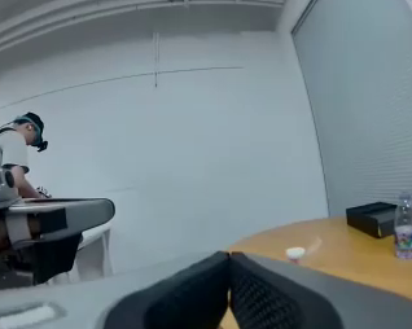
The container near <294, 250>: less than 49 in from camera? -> Yes
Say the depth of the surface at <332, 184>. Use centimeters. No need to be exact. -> 138
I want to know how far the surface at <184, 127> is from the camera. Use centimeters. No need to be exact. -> 180
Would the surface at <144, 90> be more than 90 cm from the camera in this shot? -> Yes
